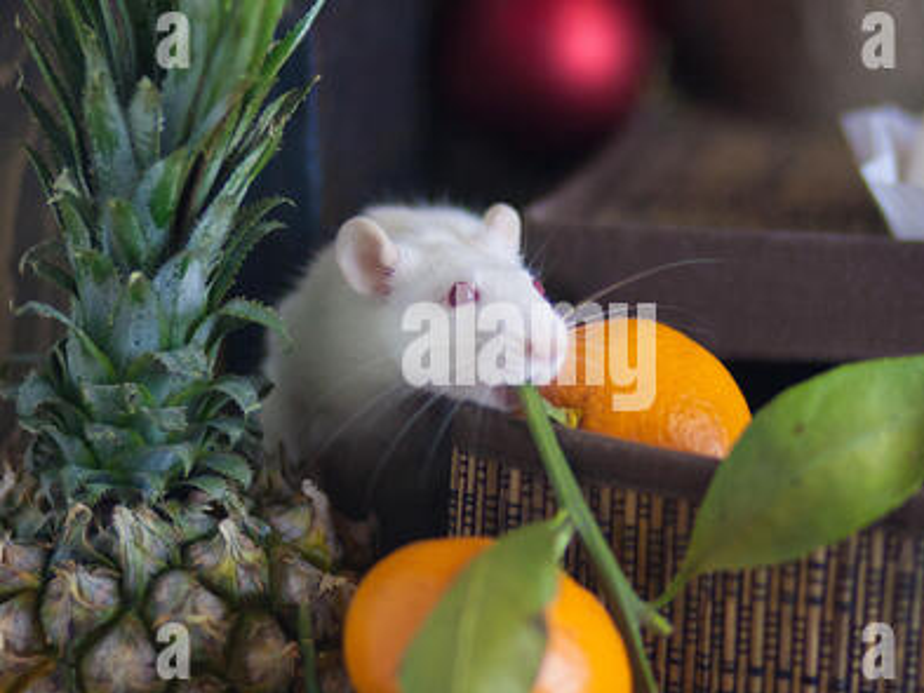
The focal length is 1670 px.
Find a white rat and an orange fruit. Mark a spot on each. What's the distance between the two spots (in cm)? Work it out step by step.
White rat: at (375, 337), depth ≈ 46.5 cm
Orange fruit: at (422, 590), depth ≈ 35.1 cm
Gap in the image plane ≈ 5.9 cm
Depth gap = 46.5 − 35.1 = 11.4 cm
Distance = √(gap in the image plane² + depth gap²) = √(5.9² + 11.4²) = 12.8 cm
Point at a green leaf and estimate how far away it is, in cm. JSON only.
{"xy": [833, 459], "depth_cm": 34.3}
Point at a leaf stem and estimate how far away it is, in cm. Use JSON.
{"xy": [596, 543], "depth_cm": 36.1}
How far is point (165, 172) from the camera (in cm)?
37.5
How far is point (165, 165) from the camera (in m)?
0.37
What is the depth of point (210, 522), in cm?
40.2
